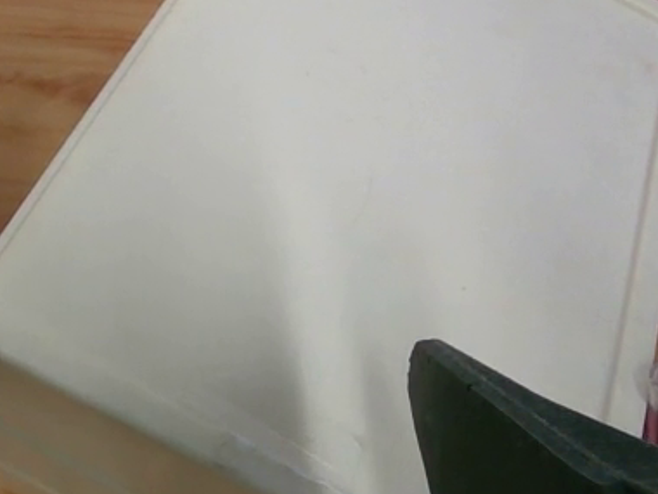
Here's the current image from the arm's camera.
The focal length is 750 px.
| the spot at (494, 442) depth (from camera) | 4.4 in |
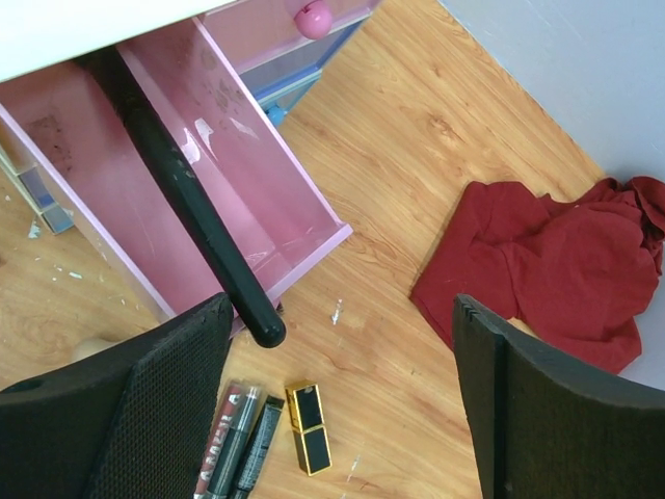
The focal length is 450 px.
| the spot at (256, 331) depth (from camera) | 6.0 in |
